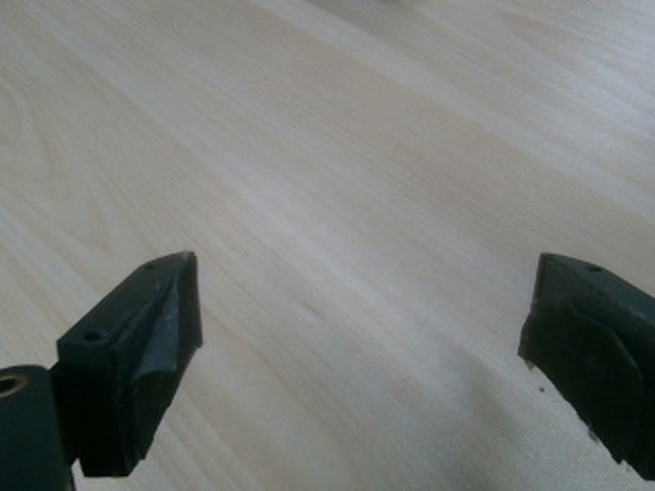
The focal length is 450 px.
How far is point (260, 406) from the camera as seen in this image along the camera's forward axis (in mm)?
125

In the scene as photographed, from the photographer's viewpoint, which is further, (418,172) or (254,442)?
(418,172)

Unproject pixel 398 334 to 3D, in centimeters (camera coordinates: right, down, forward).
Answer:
(2.1, 2.6, 13.2)

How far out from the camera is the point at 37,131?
0.612 ft

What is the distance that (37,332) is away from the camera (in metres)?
0.141

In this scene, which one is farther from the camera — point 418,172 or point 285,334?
point 418,172

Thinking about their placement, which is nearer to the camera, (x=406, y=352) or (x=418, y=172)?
(x=406, y=352)

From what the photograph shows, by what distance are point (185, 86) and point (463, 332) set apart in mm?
151

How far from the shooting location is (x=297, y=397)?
125 mm

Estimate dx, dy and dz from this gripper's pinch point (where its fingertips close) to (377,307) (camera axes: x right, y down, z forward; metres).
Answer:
(0.008, 0.013, 0.024)

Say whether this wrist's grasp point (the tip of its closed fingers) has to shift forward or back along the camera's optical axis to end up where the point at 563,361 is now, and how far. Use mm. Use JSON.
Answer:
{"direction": "back", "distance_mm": 27}

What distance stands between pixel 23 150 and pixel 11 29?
0.298ft

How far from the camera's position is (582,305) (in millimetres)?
81

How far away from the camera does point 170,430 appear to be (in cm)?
12.3

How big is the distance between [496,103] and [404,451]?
0.130 m

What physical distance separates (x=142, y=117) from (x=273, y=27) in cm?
7.4

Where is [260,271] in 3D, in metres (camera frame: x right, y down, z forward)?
(-0.022, 0.008, 0.145)

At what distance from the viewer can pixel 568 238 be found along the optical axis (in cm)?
14.2

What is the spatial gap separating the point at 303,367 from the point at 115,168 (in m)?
0.109

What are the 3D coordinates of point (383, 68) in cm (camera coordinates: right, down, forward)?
(2.4, -7.4, 18.6)

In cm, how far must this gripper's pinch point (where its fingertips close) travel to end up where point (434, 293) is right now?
3.6

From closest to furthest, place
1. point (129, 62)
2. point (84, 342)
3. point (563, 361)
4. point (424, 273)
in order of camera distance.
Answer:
point (84, 342) < point (563, 361) < point (424, 273) < point (129, 62)

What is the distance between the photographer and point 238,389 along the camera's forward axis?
0.127m

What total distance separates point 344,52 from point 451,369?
140 mm

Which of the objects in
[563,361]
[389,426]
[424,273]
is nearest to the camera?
[563,361]

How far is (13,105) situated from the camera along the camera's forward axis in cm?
19.6

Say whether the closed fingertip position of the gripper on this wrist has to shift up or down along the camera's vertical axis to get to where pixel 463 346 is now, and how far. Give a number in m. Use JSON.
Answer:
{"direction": "down", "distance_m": 0.023}
